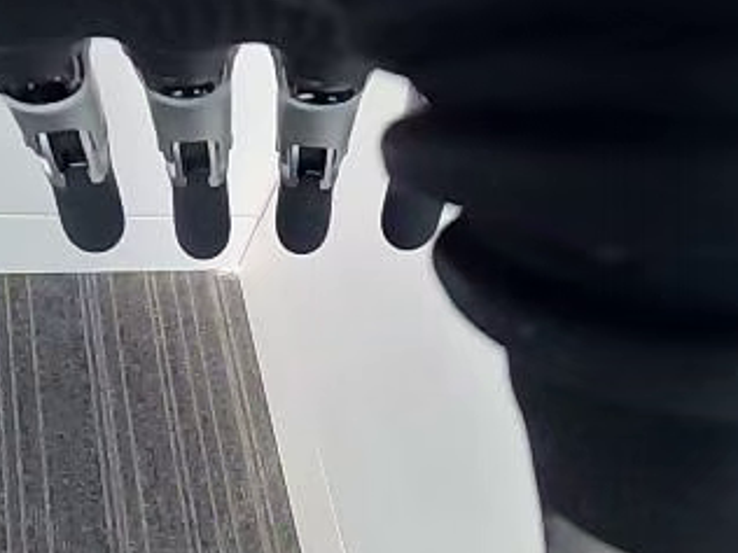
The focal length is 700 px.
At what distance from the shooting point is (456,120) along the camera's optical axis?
71 mm

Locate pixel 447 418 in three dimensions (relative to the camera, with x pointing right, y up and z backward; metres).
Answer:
(0.045, -0.084, -0.422)

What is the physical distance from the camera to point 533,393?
77 millimetres

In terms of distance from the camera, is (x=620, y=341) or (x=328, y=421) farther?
(x=328, y=421)

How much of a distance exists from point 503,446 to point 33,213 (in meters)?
0.495

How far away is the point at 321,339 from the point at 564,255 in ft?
1.716

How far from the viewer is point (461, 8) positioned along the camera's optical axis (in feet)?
0.211

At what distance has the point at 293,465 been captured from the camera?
2.181 ft

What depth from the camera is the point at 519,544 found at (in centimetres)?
36.5

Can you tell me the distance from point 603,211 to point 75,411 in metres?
0.660

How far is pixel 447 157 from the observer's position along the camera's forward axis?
0.073 m

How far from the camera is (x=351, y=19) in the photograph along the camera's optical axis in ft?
0.244

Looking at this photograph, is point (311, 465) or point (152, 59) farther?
point (311, 465)

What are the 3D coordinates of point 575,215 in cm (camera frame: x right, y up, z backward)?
(1.8, 0.5, -6.6)

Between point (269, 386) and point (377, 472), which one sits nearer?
point (377, 472)

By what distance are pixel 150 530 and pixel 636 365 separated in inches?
24.46

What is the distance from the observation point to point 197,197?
178 millimetres

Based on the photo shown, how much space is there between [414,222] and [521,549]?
257 mm

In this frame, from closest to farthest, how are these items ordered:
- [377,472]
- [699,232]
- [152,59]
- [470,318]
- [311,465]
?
1. [699,232]
2. [470,318]
3. [152,59]
4. [377,472]
5. [311,465]

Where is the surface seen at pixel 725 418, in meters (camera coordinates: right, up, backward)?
(0.032, -0.013, -0.067)

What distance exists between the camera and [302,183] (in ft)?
0.600

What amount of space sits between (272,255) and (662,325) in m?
0.631

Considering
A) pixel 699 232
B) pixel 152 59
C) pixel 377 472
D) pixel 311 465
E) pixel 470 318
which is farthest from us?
pixel 311 465
